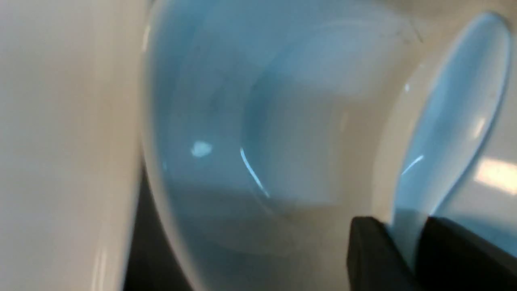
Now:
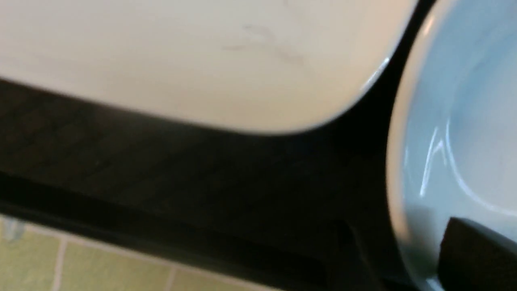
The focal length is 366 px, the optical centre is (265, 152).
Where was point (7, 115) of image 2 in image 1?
out of view
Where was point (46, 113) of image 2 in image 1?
out of view
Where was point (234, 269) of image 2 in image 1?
out of view
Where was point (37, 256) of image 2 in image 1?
out of view
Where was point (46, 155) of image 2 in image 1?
out of view
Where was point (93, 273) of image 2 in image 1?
out of view
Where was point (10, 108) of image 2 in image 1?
out of view
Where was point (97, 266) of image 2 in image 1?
out of view
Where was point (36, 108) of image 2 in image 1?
out of view
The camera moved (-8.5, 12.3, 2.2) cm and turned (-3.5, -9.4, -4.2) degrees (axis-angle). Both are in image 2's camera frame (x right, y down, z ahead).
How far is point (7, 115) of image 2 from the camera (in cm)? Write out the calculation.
Same point in image 1: out of view, so can't triangulate
Depth by eye ~ 14.6 cm
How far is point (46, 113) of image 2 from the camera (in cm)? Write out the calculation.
Same point in image 1: out of view, so can't triangulate
Depth by eye ~ 14.6 cm
